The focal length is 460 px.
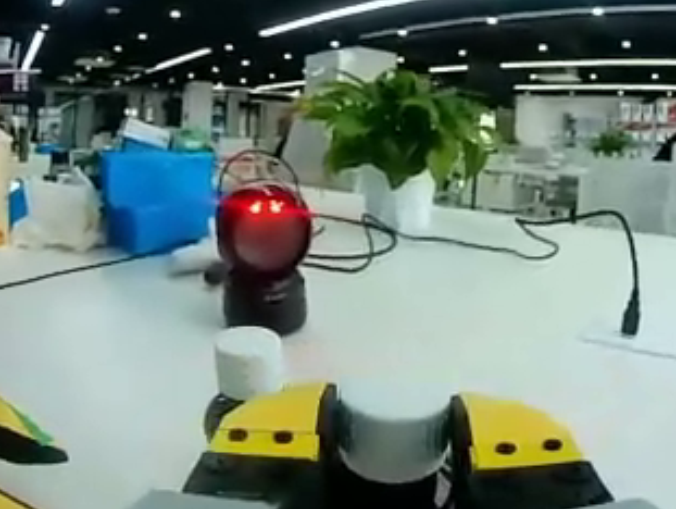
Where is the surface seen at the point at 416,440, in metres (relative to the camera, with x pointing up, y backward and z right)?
(-0.045, -0.103, 0.017)

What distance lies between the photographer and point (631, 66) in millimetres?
4000

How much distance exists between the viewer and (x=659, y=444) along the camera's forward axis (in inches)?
8.69

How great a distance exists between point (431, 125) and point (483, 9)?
4.447 metres

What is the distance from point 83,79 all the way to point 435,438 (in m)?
7.403

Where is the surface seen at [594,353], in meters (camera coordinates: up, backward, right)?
(-0.097, -0.358, 0.221)

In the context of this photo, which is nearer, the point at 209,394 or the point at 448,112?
the point at 209,394

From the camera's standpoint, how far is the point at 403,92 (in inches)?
30.32

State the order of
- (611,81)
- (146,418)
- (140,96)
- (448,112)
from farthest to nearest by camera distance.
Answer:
(140,96) → (611,81) → (448,112) → (146,418)

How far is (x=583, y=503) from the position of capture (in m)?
0.062

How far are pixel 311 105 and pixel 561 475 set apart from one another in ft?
2.779

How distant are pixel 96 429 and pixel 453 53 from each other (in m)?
5.421

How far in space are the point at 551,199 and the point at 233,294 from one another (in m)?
4.012

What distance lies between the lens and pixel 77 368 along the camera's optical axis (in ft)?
1.075

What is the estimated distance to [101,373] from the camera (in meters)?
0.329

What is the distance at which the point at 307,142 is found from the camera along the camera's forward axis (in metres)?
1.882

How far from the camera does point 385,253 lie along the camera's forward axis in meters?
0.732

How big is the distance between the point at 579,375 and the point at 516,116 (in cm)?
498.2

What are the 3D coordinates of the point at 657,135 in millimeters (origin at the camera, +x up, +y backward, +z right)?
(1164, -3944, 3415)

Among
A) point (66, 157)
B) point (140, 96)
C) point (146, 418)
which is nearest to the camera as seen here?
point (146, 418)

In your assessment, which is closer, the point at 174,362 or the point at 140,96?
the point at 174,362

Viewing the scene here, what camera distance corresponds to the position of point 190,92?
17.199 ft
